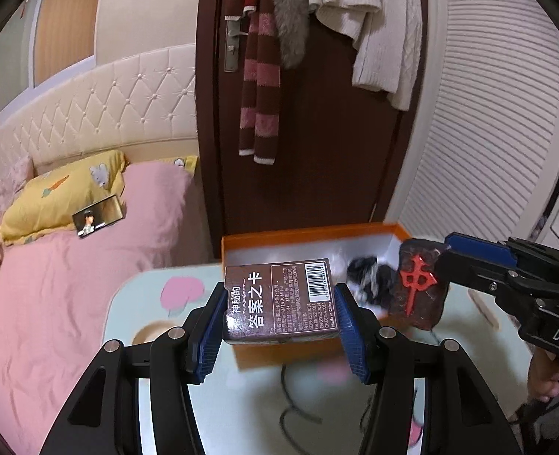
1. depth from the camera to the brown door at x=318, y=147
79.3cm.
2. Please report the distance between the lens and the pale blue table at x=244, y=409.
15.9cm.
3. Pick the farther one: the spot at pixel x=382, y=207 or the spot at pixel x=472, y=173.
The spot at pixel x=382, y=207.
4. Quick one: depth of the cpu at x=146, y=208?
The camera can't see the cpu from here.
